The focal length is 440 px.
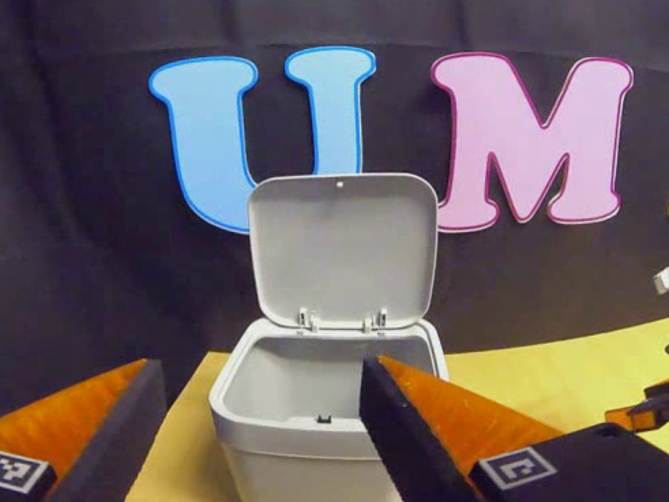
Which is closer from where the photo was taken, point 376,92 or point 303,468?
point 303,468

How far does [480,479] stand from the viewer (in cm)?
7.9

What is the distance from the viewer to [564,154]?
63.9 cm

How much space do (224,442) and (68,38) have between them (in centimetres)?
67.2

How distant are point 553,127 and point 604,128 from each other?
4.11 inches

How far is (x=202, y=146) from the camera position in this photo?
2.017 feet

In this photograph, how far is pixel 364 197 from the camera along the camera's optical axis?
17.26 inches

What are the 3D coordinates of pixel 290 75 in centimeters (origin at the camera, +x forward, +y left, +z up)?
(57.7, 5.7, 28.5)

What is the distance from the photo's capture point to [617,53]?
1.818ft

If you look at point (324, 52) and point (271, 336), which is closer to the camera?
point (271, 336)

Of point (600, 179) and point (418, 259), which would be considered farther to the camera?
point (600, 179)

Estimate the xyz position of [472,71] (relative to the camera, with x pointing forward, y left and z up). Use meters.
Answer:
(0.587, -0.220, 0.294)

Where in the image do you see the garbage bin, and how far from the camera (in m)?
(301, 445), 0.342 m

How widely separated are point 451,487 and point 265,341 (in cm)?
42.8

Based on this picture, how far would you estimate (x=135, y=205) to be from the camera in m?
0.66

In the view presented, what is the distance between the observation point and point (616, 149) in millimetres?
627

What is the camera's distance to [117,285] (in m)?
0.74

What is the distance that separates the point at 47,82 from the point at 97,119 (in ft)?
0.40
